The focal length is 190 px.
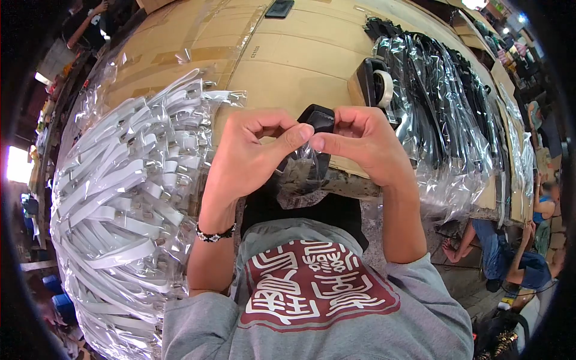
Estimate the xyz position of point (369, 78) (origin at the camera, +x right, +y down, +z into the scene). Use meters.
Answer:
(0.175, -0.240, 0.342)

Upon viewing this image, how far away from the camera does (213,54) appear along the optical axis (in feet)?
1.329

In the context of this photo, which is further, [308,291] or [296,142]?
[308,291]

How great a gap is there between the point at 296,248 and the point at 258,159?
0.267 m

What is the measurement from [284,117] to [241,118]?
1.79 inches

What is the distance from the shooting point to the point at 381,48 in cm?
40.5

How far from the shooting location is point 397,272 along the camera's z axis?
0.262 metres

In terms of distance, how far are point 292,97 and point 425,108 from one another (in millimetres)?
364

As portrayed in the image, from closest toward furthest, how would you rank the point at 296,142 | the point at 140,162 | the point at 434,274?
the point at 296,142, the point at 434,274, the point at 140,162

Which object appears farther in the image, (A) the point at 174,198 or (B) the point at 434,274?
(A) the point at 174,198

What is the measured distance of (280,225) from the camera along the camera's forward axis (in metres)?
0.480

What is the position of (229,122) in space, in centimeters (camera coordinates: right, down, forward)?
(-6.2, -6.1, 16.6)

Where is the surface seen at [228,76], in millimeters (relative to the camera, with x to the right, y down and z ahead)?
(-167, -282, 400)

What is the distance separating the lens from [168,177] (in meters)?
0.316

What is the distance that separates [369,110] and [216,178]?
180 millimetres

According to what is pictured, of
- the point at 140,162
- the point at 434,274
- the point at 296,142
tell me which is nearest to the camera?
the point at 296,142

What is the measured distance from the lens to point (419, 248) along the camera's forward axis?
0.252 metres

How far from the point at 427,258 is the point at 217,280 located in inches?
14.57

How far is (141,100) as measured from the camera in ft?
1.120

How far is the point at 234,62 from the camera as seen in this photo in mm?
407

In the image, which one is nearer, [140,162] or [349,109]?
[349,109]

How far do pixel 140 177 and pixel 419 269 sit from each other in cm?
55.5

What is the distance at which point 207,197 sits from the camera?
7.25 inches
